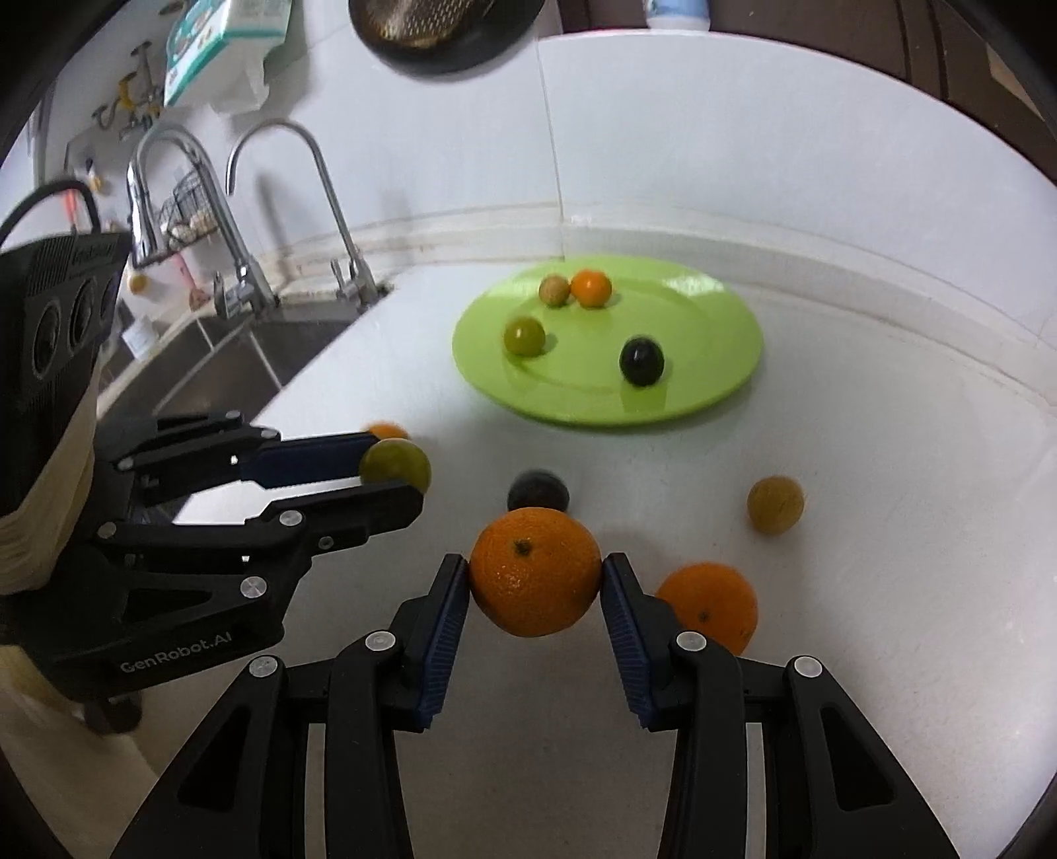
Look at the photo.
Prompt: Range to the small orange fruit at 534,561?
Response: It's 10.4 centimeters away.

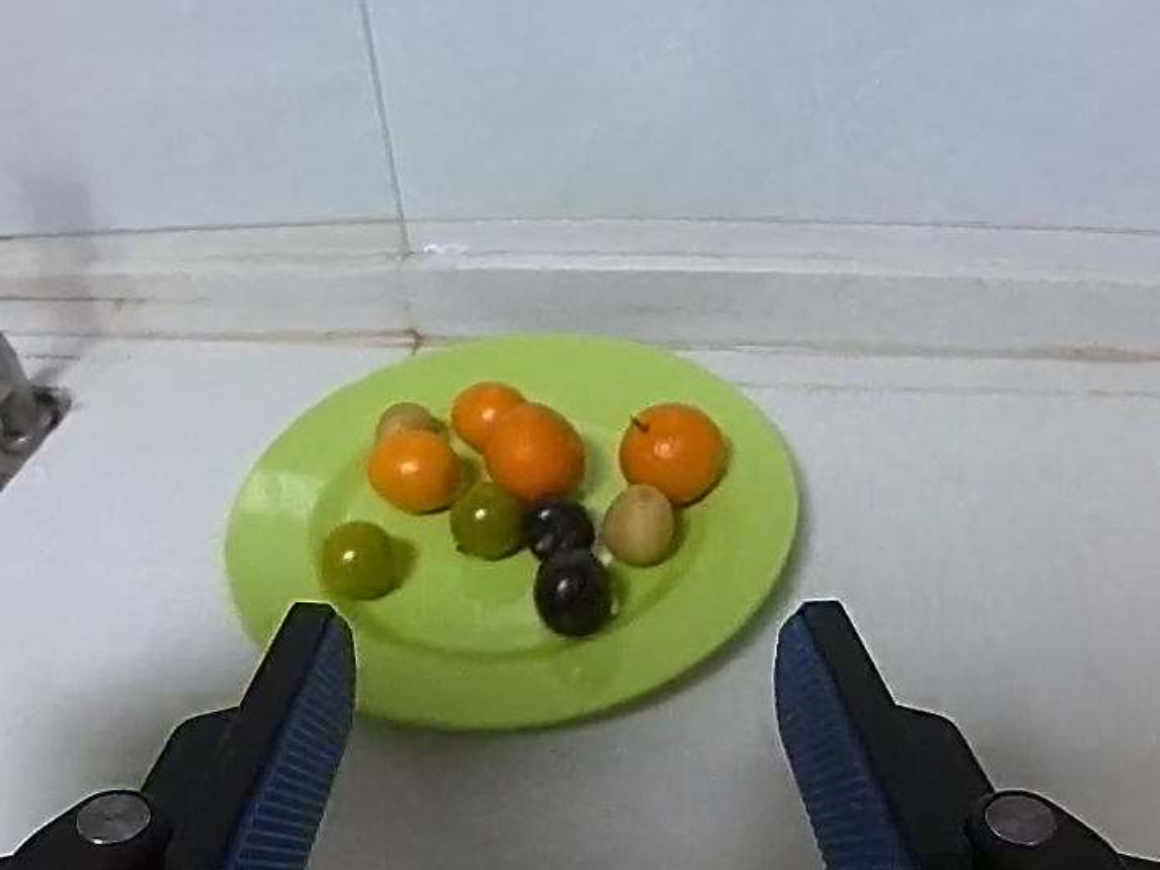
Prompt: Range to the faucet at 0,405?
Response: It's 48.4 centimeters away.

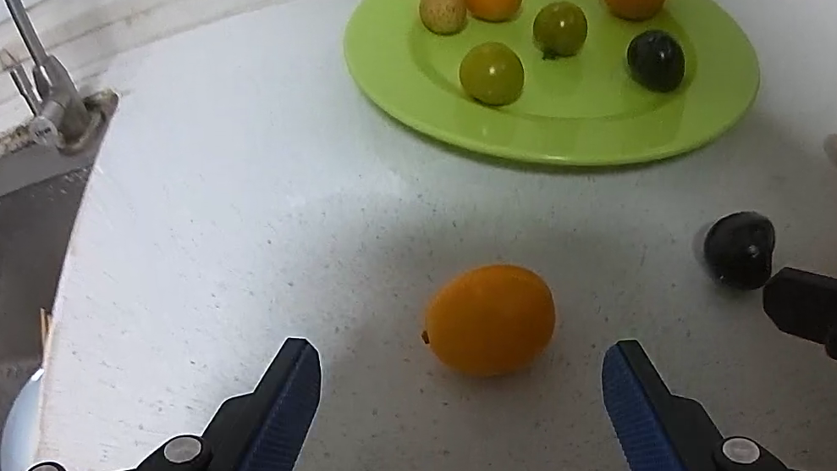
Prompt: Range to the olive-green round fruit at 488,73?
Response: It's 22.0 centimeters away.

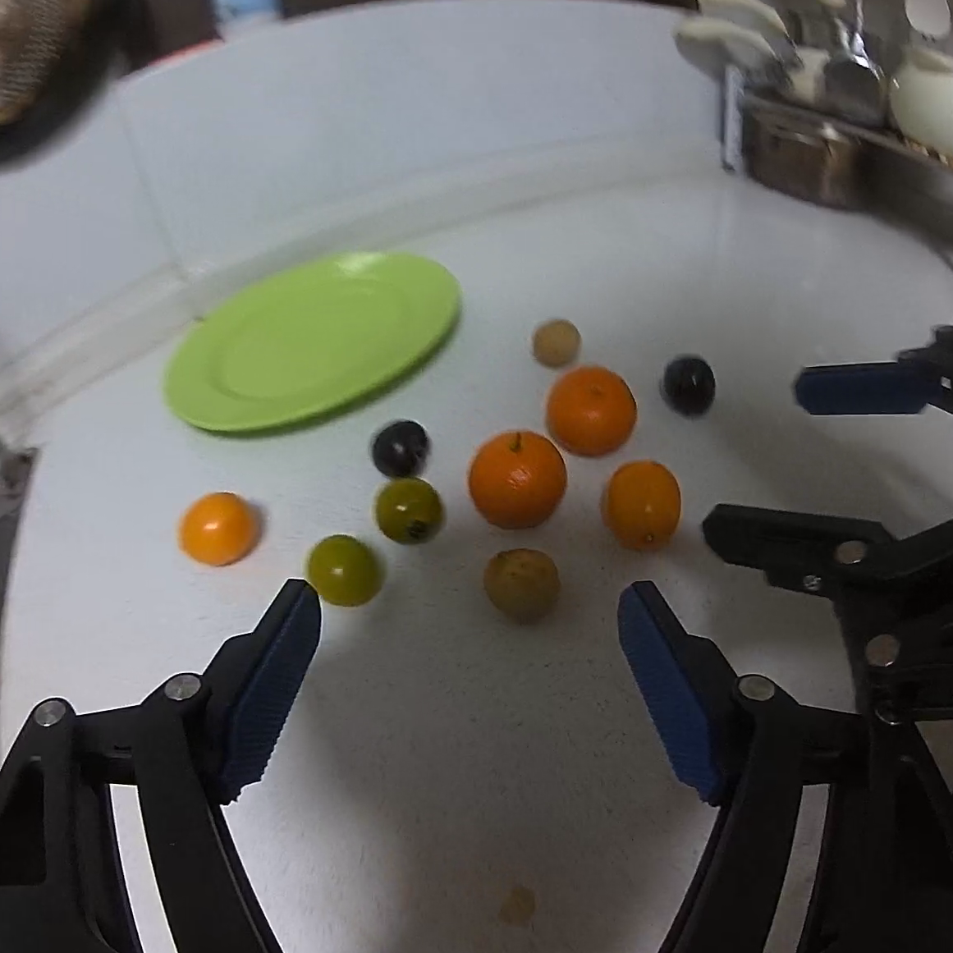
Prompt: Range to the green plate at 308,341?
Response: It's 33.8 centimeters away.

